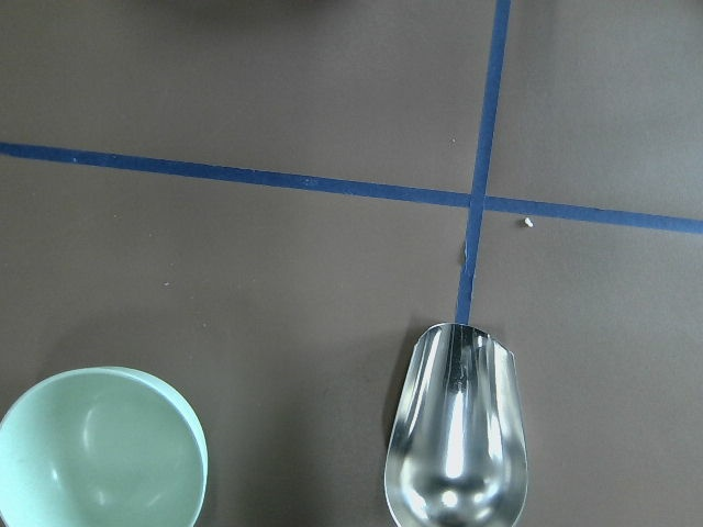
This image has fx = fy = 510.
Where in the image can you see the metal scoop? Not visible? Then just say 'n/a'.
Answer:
(456, 440)
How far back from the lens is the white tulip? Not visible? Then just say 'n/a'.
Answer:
n/a
